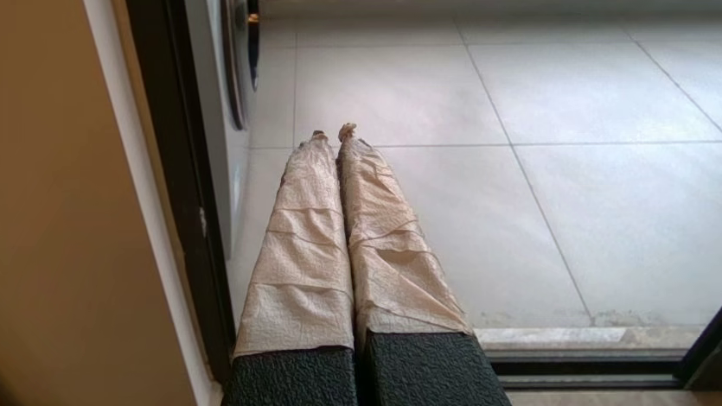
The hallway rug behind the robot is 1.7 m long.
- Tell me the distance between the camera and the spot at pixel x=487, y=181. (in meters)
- 1.62 m, roughly.
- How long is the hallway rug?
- The hallway rug is 1.7 m long.
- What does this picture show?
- Your two tape-wrapped gripper fingers point through a dark-framed doorway toward a pale tiled floor, with a white appliance on the left.
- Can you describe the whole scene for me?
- You are looking down through a doorway with a dark frame into a room floored with large, pale tiles. A white appliance with a round door stands just inside on the left, next to a tan wall on the near side. Your two gripper fingers, wrapped in beige tape, reach into the view from below, and the visible floor ahead is mostly clear.
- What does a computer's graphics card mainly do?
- It processes and renders the images shown on a display.
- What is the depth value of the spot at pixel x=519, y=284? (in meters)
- Roughly 1.37 m from the viewpoint.
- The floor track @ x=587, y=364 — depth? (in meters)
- It's about 1.11 m away.
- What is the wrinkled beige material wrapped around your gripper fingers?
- Some kind of tape
